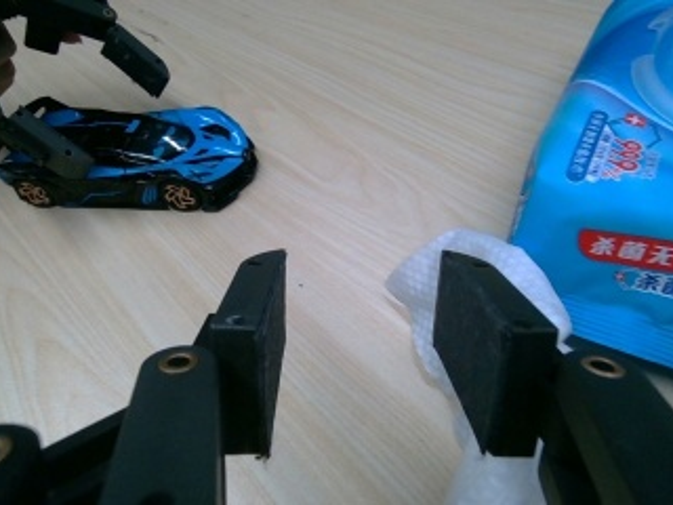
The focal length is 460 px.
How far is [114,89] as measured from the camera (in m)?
0.350

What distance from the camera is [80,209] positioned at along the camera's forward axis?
0.258 metres

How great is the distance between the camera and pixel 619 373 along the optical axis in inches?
2.62

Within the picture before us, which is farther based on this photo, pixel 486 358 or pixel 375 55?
pixel 375 55

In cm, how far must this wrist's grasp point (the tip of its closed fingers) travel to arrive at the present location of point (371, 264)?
10.5

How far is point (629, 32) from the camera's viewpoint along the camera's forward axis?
0.206 m

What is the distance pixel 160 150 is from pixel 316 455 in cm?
18.1

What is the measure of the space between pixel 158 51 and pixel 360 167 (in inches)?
9.53

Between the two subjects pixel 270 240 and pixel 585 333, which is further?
pixel 270 240

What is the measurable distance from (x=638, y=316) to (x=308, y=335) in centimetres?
12.1

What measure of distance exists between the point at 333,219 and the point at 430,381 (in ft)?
0.321

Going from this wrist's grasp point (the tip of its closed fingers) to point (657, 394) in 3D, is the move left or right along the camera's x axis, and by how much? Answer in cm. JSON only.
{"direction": "right", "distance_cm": 3.9}

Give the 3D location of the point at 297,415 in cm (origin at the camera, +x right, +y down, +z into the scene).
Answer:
(-1.5, 6.2, 17.2)

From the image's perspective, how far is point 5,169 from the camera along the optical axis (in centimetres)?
24.2

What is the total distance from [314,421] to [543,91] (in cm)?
25.3

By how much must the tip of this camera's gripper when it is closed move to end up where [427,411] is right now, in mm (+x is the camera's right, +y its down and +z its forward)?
(30, 50, 57)

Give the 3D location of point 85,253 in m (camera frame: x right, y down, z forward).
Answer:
(-0.133, 0.001, 0.235)

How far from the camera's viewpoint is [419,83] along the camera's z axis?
1.039 ft

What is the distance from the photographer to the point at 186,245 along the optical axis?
0.234m

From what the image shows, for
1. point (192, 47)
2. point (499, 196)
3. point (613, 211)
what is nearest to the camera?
point (613, 211)

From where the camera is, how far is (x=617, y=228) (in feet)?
0.495

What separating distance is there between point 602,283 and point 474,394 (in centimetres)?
10.3

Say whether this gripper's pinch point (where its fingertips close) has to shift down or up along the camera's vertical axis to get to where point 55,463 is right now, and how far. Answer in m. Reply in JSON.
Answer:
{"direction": "down", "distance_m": 0.020}

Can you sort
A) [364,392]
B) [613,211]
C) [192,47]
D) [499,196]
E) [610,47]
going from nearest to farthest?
[613,211], [364,392], [610,47], [499,196], [192,47]

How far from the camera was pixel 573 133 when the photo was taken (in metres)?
0.169

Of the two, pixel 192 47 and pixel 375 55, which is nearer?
pixel 375 55

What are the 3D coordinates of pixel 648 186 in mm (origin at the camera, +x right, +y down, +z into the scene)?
(100, -21, 150)
